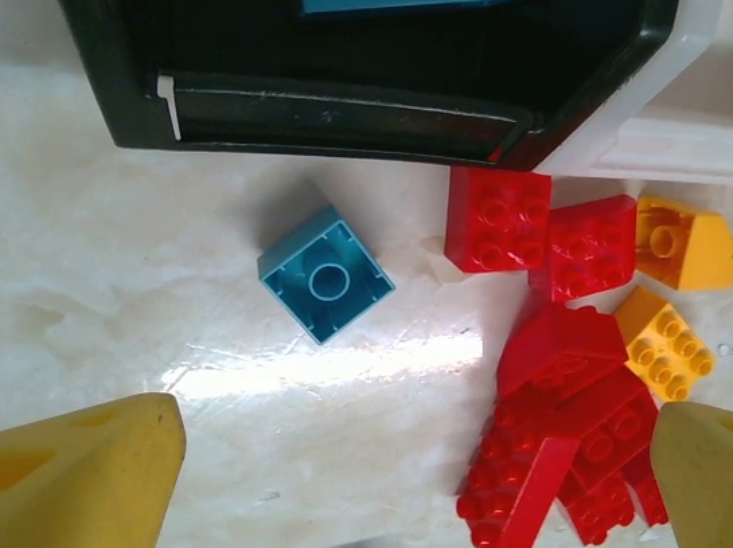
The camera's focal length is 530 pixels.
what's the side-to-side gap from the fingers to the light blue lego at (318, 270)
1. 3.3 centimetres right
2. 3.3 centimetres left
2
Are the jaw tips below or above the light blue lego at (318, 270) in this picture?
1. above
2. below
2
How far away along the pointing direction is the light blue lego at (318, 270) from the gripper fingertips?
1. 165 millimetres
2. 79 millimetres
2
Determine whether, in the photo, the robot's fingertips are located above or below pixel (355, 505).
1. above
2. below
1
